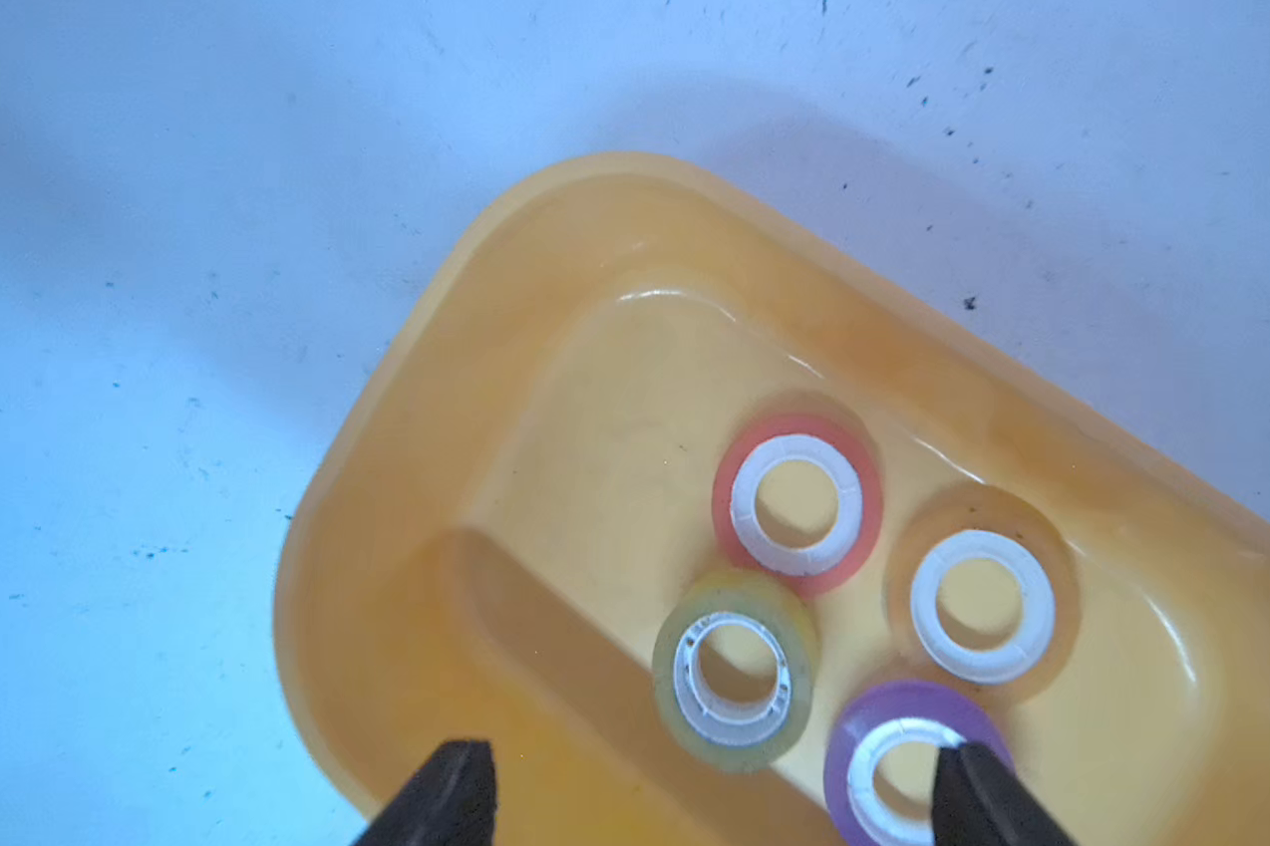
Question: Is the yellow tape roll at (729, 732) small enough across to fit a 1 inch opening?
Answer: no

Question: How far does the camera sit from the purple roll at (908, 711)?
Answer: 7.5 inches

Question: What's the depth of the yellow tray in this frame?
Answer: 7.2 inches

